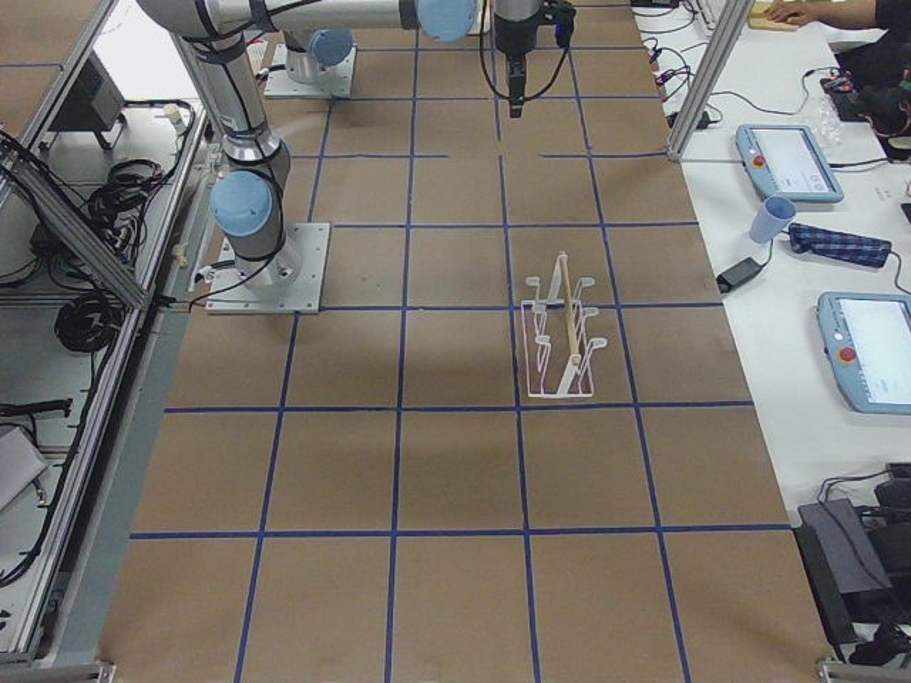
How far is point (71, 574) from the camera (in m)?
1.67
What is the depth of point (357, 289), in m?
1.21
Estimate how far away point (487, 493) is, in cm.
97.9
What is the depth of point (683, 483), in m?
0.98
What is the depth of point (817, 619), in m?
0.87
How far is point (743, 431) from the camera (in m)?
1.03
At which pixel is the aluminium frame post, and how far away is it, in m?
(728, 32), 1.110 m
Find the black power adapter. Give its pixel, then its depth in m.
(726, 279), 1.274 m
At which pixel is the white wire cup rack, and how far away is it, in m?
(561, 356), 1.118 m
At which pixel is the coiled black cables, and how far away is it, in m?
(91, 320), 1.990 m
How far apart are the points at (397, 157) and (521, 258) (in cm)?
46.5
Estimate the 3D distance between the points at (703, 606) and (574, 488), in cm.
27.8
